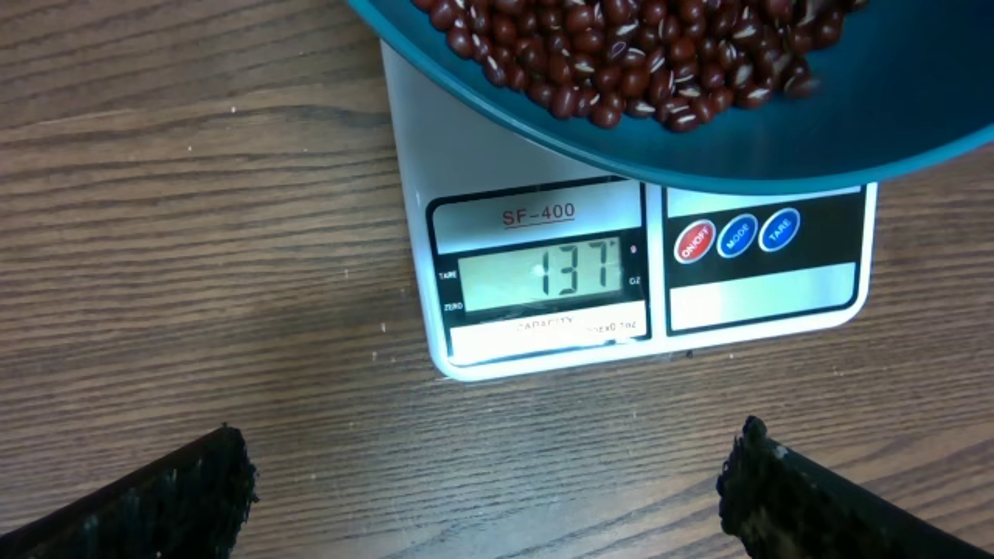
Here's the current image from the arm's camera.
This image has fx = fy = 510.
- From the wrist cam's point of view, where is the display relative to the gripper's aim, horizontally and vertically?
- 23 mm to the right, then 4 mm up.
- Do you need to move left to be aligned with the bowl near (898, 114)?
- No.
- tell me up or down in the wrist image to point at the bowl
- Up.
